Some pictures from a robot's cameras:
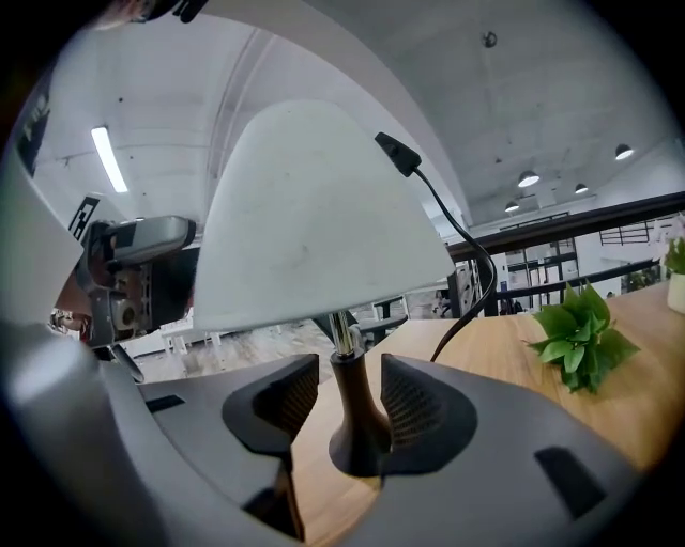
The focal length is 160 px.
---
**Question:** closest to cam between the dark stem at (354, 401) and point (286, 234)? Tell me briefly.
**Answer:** Point (286, 234), it seems.

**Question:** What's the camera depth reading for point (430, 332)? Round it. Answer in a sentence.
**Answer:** That's 0.47 meters.

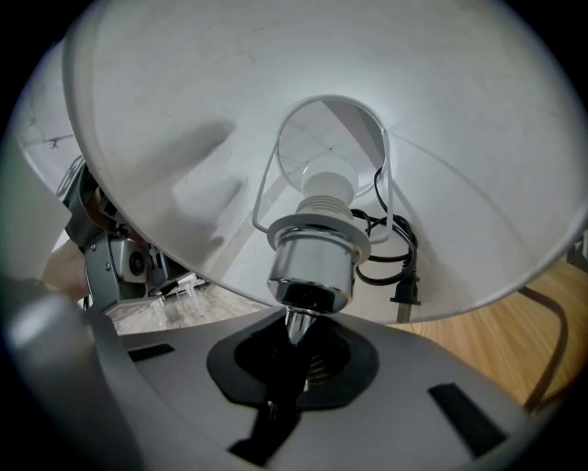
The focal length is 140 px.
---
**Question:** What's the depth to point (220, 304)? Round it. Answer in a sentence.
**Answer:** The depth is 2.91 meters.

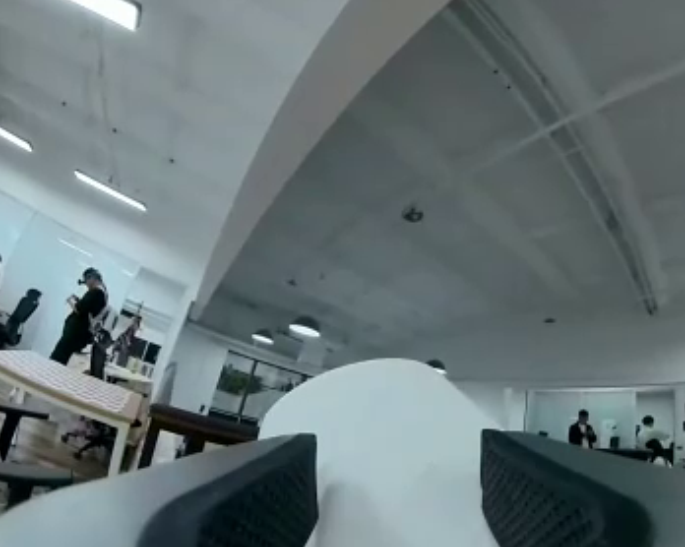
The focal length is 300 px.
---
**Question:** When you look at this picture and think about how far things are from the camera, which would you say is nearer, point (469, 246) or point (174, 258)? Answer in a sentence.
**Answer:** Point (469, 246) is closer to the camera.

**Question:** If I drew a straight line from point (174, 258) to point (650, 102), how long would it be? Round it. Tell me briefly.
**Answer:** ~7.09 meters

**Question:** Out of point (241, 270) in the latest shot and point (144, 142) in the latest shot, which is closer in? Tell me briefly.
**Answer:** Point (144, 142) in the latest shot.

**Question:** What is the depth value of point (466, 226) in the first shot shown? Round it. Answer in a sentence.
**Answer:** The camera is 4.83 meters from point (466, 226) in the first shot shown.

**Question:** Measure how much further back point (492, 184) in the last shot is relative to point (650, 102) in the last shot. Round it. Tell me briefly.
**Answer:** Around 1.48 meters, I think.

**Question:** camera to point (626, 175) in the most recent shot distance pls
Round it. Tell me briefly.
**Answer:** About 2.00 meters.

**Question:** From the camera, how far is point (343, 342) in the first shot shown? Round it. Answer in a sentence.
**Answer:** It's 0.15 meters away.

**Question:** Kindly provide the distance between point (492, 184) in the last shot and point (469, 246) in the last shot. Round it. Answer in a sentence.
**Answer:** It comes to 1.21 meters.

